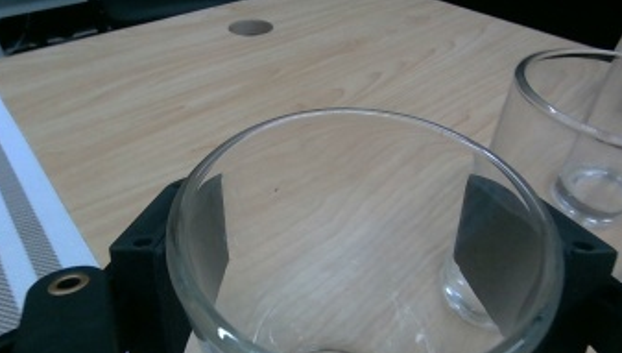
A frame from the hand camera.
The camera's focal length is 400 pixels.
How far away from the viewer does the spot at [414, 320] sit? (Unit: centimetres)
Approximately 13cm
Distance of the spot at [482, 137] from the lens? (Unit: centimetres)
Approximately 29cm
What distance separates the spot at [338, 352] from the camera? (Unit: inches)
Approximately 6in
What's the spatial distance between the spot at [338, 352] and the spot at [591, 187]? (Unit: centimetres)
Approximately 11cm
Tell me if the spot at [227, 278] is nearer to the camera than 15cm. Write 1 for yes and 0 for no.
1
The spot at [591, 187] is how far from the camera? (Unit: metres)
Approximately 0.11m
